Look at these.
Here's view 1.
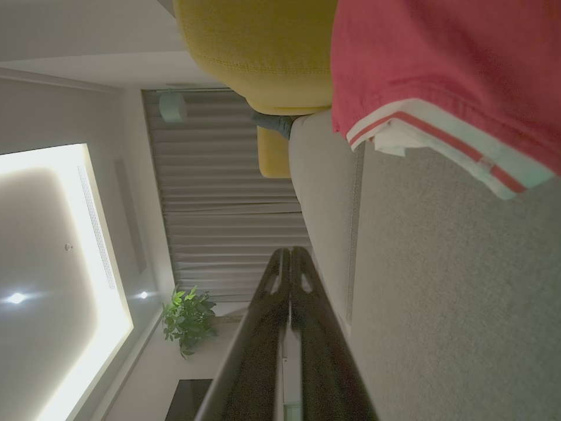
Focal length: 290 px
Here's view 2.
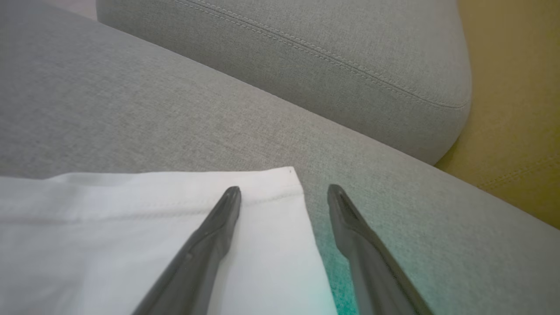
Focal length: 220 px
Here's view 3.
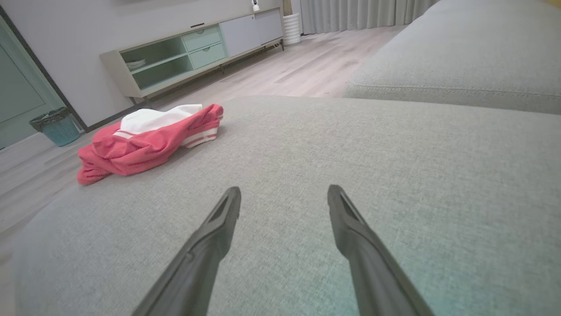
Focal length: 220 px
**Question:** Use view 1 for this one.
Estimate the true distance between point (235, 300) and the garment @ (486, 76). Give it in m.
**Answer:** approx 4.6 m

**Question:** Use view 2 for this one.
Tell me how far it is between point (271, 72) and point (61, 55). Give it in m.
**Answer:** Somewhere around 0.2 m.

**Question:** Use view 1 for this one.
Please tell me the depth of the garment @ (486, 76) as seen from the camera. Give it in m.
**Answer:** About 0.1 m.

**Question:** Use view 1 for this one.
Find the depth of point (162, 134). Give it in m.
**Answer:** Maybe 3.7 m.

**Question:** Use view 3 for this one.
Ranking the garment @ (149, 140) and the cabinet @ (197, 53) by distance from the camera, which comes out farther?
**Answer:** The cabinet sits farther back.

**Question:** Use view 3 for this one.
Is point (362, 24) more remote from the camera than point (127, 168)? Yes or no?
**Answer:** Yes.

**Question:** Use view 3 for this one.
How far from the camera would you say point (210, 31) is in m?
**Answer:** I'd estimate 2.0 m.

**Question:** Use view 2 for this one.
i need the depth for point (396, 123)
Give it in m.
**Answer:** Estimated at 0.3 m.

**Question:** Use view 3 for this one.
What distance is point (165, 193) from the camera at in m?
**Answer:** 0.2 m, roughly.

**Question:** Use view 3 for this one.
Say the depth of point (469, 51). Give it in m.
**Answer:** I'd estimate 0.4 m.

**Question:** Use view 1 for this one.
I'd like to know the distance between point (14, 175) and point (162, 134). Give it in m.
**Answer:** I'd say 1.7 m.

